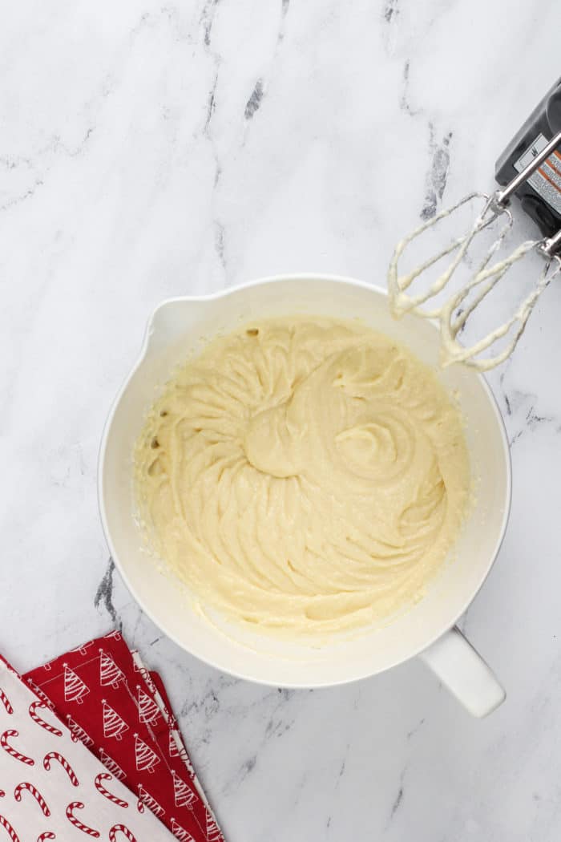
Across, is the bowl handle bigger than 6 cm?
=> No.
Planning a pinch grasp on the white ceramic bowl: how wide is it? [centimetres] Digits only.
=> 24.8
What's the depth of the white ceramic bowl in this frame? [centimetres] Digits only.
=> 78.5
